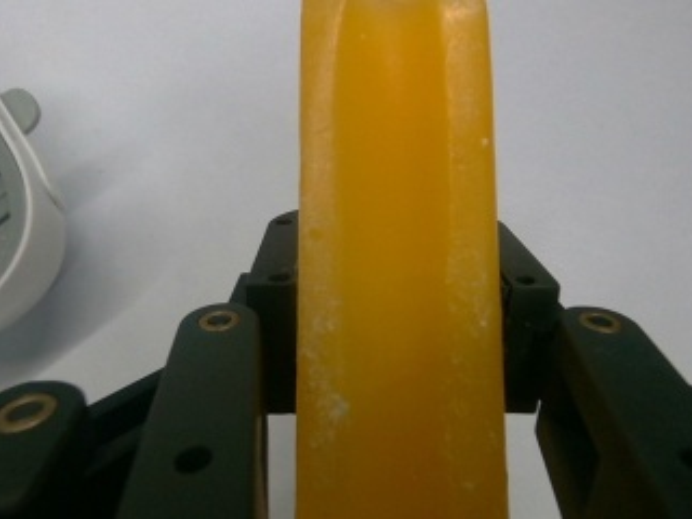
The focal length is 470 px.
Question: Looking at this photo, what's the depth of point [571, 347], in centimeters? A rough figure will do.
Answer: I'd say 7 centimeters.

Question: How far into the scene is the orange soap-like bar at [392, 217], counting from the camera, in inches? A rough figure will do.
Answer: Estimated at 3 inches.

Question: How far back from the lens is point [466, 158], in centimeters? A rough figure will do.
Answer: 8 centimeters from the camera.

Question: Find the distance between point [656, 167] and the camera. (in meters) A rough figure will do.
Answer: That's 0.24 meters.

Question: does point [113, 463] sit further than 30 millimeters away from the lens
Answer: yes

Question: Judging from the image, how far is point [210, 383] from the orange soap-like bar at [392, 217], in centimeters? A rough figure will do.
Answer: They're about 4 centimeters apart.

